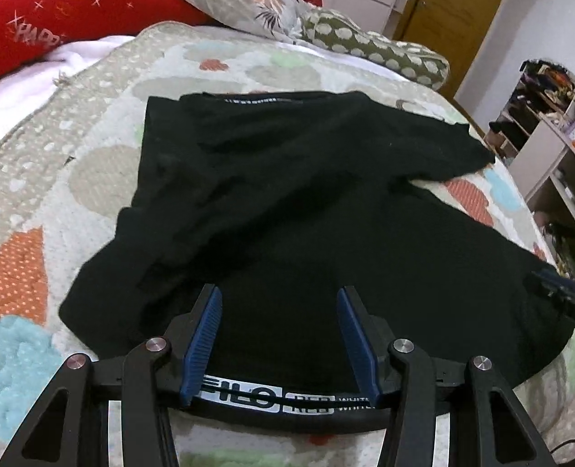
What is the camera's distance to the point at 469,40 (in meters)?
1.887

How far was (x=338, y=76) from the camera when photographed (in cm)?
44.0

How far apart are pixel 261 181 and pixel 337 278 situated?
9.0 centimetres

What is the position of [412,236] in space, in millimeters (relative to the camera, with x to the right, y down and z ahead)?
(108, 3, 226)

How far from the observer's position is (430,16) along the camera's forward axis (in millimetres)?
1767

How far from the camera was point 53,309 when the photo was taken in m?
0.115

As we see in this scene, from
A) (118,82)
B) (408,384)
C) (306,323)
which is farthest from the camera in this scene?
(118,82)

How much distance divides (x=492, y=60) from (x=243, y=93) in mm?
3033

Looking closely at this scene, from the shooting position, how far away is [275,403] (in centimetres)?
11.7

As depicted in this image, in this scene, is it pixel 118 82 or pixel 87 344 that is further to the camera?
pixel 118 82

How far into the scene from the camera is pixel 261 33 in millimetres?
519

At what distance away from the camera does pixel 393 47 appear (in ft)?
1.875

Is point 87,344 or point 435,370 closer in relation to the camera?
point 435,370

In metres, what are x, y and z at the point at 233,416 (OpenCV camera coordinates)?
(-0.024, 0.086, 0.109)

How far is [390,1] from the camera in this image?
1405mm

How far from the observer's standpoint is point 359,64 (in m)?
0.557

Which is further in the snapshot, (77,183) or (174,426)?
(77,183)

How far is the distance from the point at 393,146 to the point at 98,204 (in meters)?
0.306

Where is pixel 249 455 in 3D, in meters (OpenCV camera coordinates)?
(-0.018, 0.111, 0.106)

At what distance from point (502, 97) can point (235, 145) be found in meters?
2.868

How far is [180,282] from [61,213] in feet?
0.381

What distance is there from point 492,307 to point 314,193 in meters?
0.197

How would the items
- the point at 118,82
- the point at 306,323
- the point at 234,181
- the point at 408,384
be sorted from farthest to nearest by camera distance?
the point at 118,82
the point at 234,181
the point at 306,323
the point at 408,384
